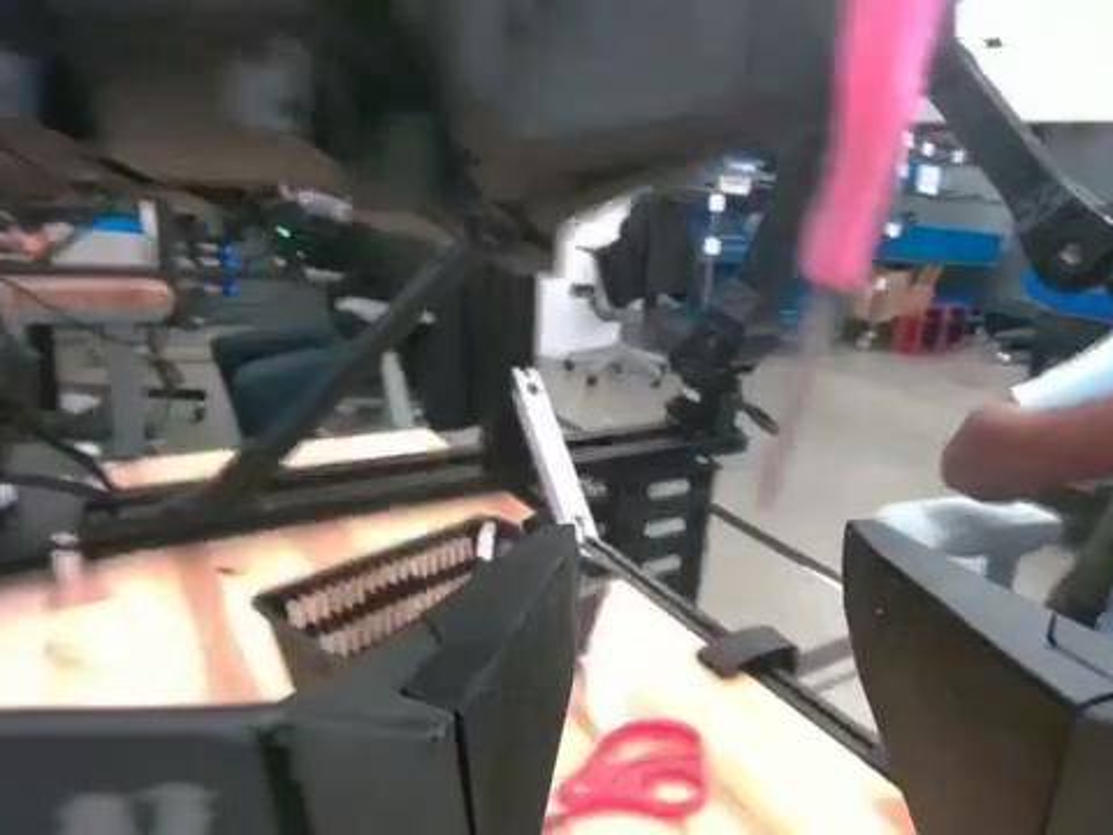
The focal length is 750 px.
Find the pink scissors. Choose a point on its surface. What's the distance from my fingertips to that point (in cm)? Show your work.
Where the fingertips would meet: at (724, 555), depth ≈ 11.0 cm
Pink scissors: at (641, 778), depth ≈ 33.5 cm
Ahead = object depth − fingertip depth = 33.5 − 11.0 = 22.5 cm
Right of the fingertips ≈ -1.6 cm
Down from the fingertips ≈ 13.9 cm
Distance = √(ahead² + right² + down²) = √(22.5² + (-1.6)² + 13.9²) = 26.5 cm
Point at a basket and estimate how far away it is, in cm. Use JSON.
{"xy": [353, 604], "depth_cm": 39.7}
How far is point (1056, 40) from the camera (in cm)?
391.3
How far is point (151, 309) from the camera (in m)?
1.629
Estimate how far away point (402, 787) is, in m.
0.046
